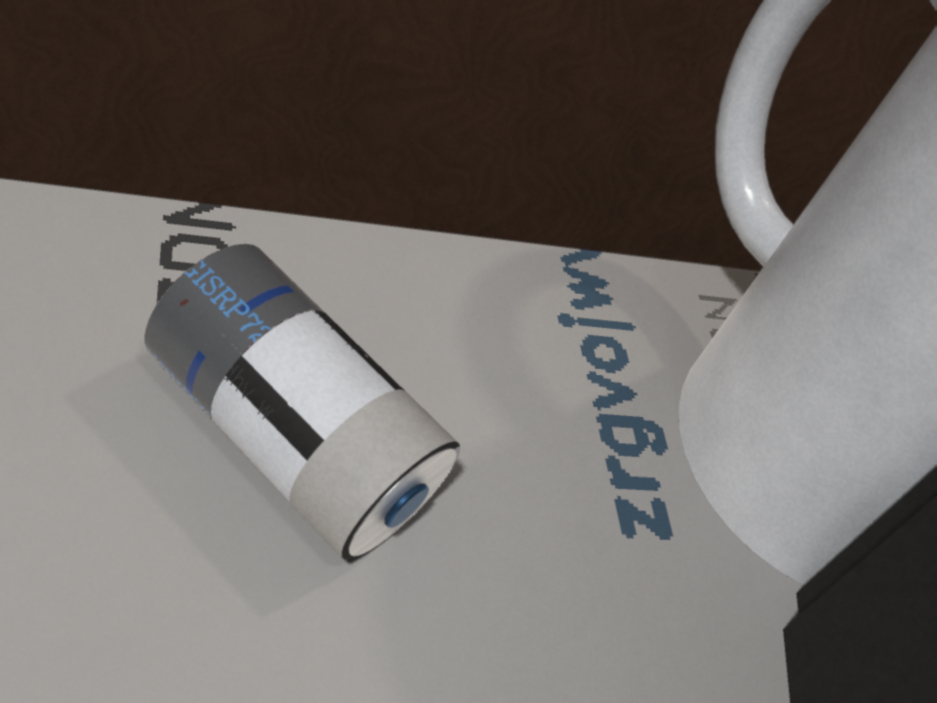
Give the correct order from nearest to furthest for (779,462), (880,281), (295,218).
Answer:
(880,281), (779,462), (295,218)

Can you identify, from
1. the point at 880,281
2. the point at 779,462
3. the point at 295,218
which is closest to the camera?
the point at 880,281

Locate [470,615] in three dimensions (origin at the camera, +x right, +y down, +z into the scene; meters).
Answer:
(0.000, 0.044, 0.184)

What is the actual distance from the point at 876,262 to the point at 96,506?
0.418ft

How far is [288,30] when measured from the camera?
0.466 metres

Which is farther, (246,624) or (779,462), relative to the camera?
(779,462)

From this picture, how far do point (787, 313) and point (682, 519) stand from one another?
45mm

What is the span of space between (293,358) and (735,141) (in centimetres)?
10.6

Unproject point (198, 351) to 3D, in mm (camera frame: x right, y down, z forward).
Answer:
(-43, 0, 177)

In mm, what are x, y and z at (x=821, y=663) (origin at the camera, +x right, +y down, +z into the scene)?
(59, 52, 184)

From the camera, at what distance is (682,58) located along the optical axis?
0.501 meters

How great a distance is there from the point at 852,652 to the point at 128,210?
153 mm

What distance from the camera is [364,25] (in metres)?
0.468

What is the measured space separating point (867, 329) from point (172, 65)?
0.374 meters

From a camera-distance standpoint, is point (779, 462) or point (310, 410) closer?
point (310, 410)

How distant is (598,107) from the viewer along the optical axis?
51.8cm

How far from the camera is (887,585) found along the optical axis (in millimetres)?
172

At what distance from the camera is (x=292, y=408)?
6.74 inches

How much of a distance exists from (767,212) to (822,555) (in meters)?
0.070

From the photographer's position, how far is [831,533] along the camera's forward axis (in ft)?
0.643

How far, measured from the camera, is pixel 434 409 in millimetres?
208

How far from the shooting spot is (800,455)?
7.53 inches
